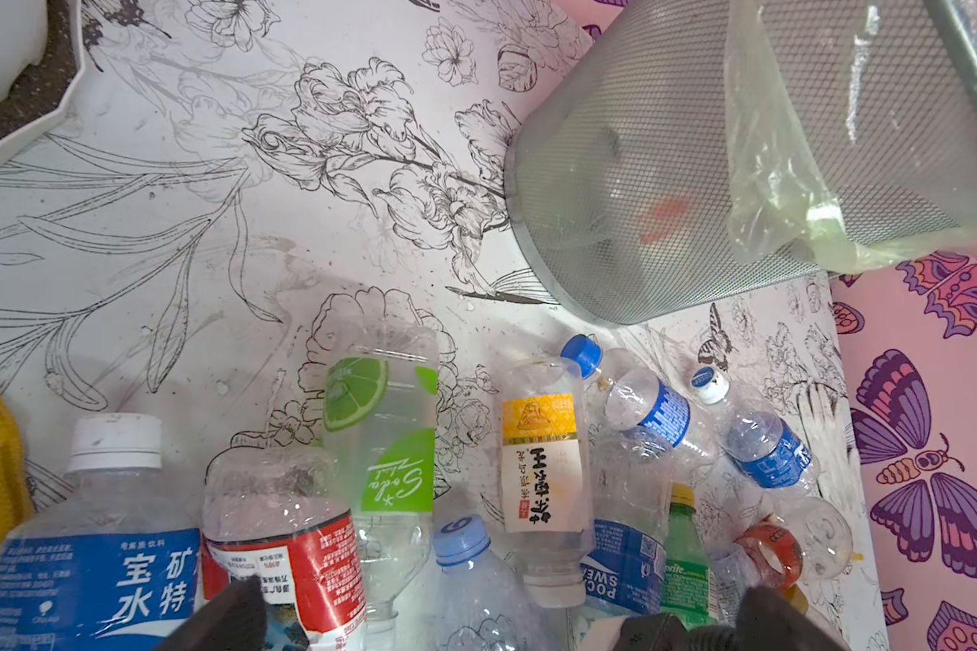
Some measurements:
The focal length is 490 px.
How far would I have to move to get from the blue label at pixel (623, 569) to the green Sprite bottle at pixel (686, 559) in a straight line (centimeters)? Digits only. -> 7.7
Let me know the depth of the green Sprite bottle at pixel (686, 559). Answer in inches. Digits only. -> 14.5
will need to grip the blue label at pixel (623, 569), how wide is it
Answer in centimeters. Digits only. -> 5.4
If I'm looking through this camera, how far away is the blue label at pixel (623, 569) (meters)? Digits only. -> 0.321
